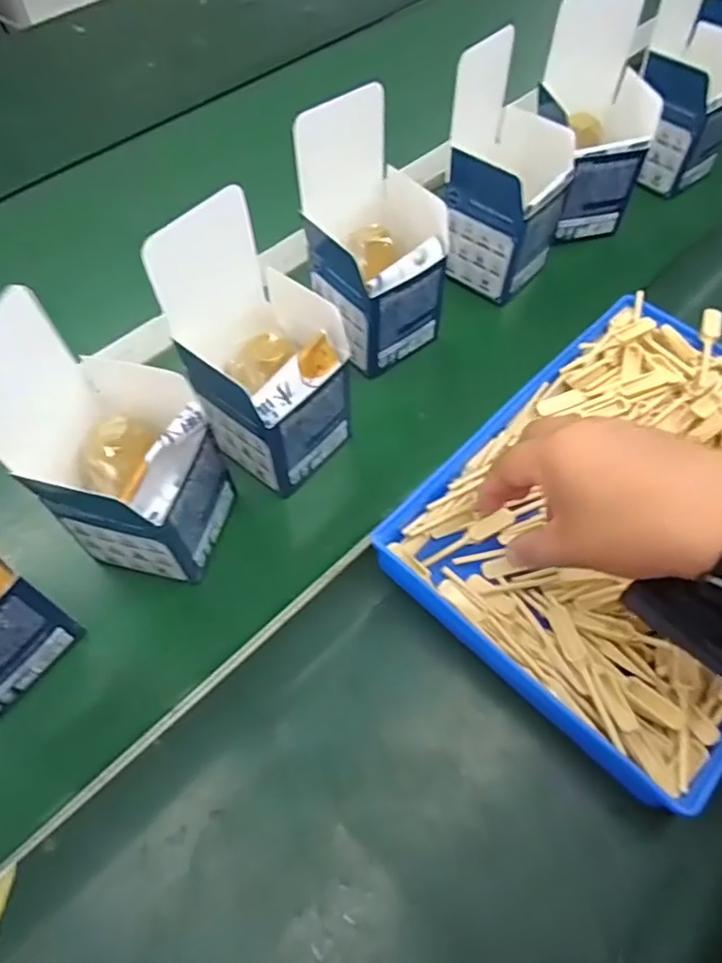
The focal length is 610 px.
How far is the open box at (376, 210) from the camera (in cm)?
47.9
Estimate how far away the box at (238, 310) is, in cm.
41.4
